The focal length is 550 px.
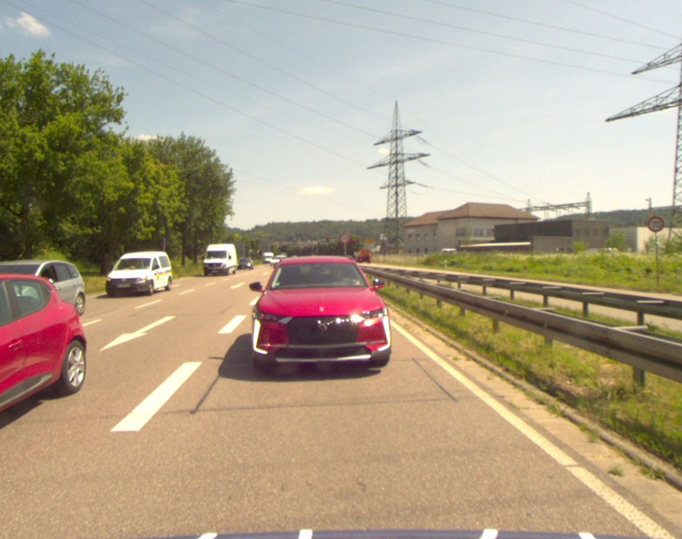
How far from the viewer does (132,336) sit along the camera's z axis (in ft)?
37.1

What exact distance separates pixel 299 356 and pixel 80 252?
57238 mm

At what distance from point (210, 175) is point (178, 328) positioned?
1677 inches

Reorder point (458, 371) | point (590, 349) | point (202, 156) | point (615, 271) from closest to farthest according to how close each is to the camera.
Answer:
point (590, 349) → point (458, 371) → point (615, 271) → point (202, 156)

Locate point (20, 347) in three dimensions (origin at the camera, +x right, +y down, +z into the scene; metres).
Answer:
(-3.10, 0.74, 5.05)

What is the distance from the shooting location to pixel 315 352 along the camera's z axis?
22.2ft

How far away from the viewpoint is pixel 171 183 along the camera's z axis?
1683 inches

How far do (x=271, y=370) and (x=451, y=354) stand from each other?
3.37 m

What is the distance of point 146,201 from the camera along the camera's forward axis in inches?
1265

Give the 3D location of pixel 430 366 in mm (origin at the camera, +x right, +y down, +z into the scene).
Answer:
(1238, 1373, 7931)

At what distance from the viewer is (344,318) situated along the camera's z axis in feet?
22.7

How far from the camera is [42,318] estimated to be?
571 centimetres

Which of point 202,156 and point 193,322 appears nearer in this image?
point 193,322

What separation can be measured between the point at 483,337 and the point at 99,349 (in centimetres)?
689

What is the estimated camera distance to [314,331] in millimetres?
6983

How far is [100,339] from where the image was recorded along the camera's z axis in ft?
36.1

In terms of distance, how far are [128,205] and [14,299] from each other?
28.5 metres

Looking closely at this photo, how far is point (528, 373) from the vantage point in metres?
6.94

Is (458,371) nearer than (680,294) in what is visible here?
Yes

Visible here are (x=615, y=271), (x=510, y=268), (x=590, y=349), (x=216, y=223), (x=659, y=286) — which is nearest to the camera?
(x=590, y=349)

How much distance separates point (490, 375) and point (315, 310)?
2.37 meters

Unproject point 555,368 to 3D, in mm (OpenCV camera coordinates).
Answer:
(2657, 1233, 7071)

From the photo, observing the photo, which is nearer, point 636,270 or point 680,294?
point 680,294
